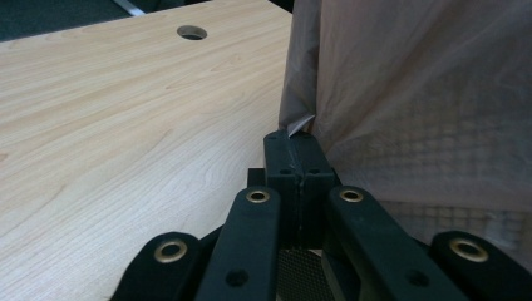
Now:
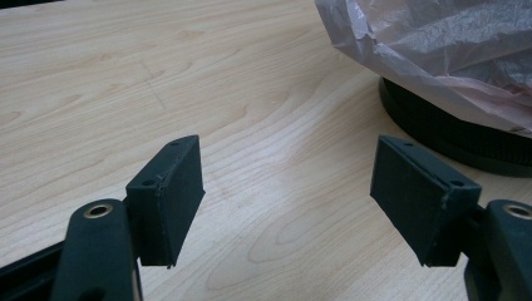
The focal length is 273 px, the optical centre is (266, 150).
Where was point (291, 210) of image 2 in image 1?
out of view
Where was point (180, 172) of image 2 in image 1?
on the gripper
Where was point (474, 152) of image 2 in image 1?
out of view
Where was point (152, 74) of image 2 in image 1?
out of view
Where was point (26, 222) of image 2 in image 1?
out of view
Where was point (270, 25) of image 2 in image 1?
[117, 127]
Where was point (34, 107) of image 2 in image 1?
out of view
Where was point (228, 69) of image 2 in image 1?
[39, 237]
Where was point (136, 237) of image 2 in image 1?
on the gripper
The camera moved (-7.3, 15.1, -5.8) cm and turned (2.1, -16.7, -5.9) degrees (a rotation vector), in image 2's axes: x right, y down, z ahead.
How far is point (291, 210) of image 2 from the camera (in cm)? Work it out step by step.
Same point in image 1: out of view, so can't triangulate
Estimated depth ≈ 19.5 cm
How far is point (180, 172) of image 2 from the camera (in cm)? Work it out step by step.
Same point in image 1: it moves with the camera, so can't triangulate
Estimated depth ≈ 8.4 cm
